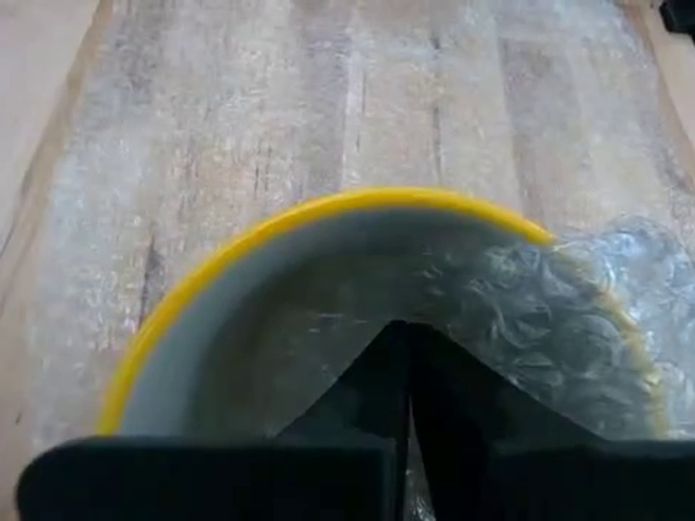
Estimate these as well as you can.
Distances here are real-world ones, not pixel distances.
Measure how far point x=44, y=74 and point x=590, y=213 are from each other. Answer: Around 29.2 cm.
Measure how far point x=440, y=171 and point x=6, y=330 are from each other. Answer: Around 20.4 cm.
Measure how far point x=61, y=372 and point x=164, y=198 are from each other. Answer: Around 8.4 cm.
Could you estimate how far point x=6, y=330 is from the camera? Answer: Around 18.4 cm.
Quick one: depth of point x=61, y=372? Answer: Around 17.9 cm.
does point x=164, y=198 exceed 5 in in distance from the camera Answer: Yes.
